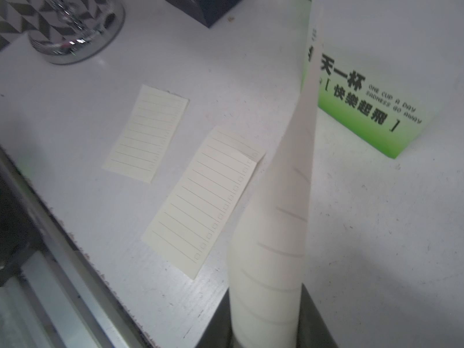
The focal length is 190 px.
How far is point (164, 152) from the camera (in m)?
0.22
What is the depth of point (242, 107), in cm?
23.0
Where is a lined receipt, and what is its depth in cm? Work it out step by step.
Location: (185, 227)
Edge pixels: (176, 184), (230, 215)
Span in the image = √((230 − 176)² + (215 − 184)²) = 62 px
Actual span ≈ 6.7 cm
Distance from the camera = focal length × actual span ÷ span in the image = 190 × 6.7 ÷ 62 = 20.5 cm
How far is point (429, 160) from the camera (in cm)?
18.3
